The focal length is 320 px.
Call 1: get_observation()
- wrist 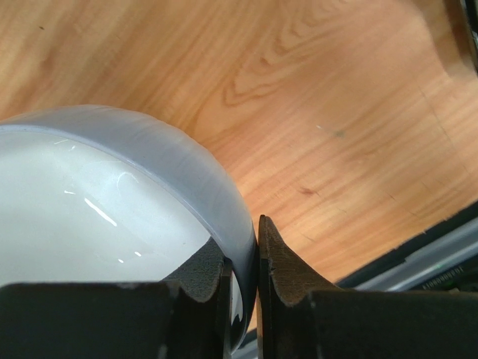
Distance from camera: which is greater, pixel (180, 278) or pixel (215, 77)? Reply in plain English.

The farther one is pixel (215, 77).

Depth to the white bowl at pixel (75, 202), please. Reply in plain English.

About 6.2 inches.

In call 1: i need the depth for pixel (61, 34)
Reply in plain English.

It's about 6.5 inches away.

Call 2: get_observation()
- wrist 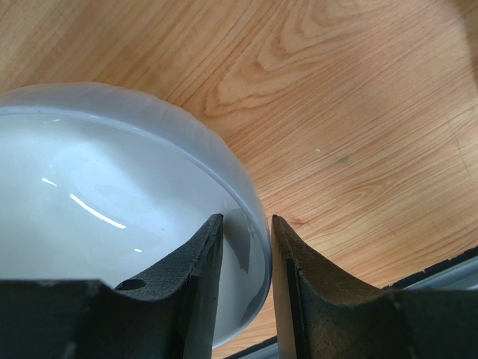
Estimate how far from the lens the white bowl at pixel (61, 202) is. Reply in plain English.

Around 6.2 inches.

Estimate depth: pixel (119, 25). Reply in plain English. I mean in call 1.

About 6.4 inches.

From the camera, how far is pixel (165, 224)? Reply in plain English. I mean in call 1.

That's 6.5 inches.

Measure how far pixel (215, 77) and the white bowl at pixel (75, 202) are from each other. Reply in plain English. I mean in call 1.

I'd say 3.7 inches.

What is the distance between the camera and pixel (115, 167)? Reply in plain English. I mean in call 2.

The camera is 6.1 inches from pixel (115, 167).

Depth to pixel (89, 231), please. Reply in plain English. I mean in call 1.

It's roughly 6.4 inches from the lens.

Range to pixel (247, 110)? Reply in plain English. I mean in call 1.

7.3 inches from the camera.

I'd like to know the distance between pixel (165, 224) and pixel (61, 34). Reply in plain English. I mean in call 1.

Roughly 4.3 inches.

